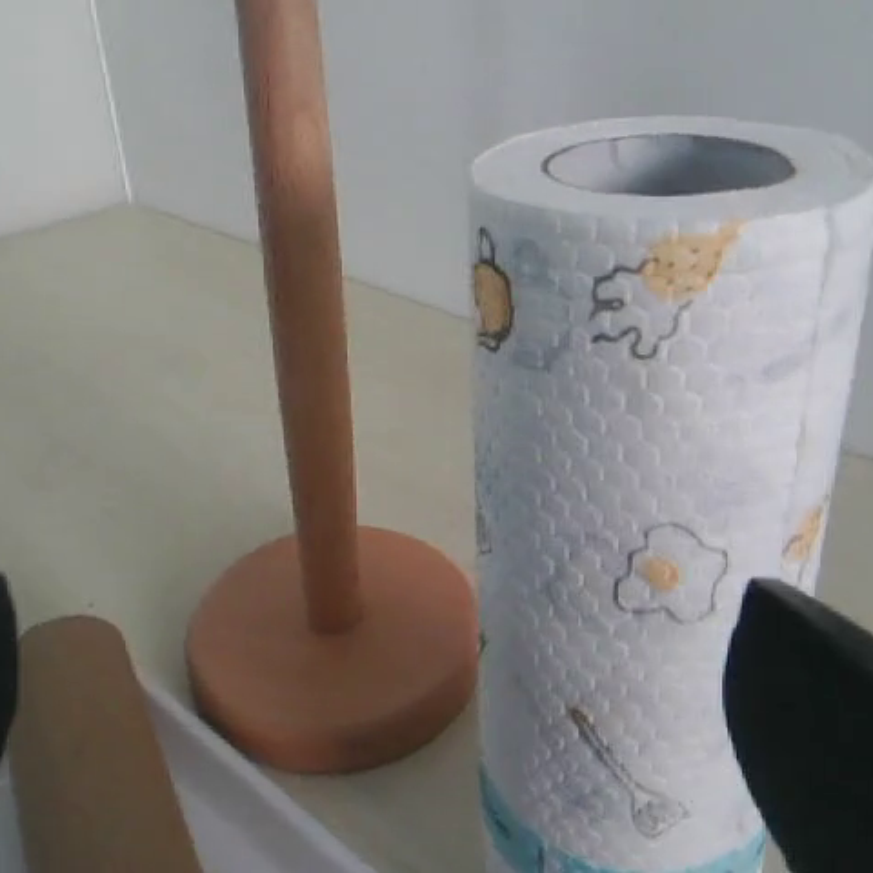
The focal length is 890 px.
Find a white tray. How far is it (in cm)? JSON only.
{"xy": [224, 790], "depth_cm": 34.9}
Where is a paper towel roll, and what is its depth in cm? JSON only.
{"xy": [672, 264], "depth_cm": 15.5}
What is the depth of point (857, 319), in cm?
17.4
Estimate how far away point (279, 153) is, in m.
0.270
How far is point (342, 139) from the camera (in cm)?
74.7
